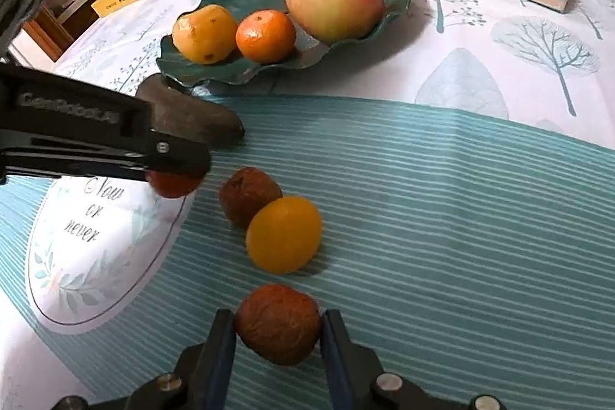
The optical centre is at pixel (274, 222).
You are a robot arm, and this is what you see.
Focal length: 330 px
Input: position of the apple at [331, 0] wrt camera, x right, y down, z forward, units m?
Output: (0.035, -0.147, 0.173)
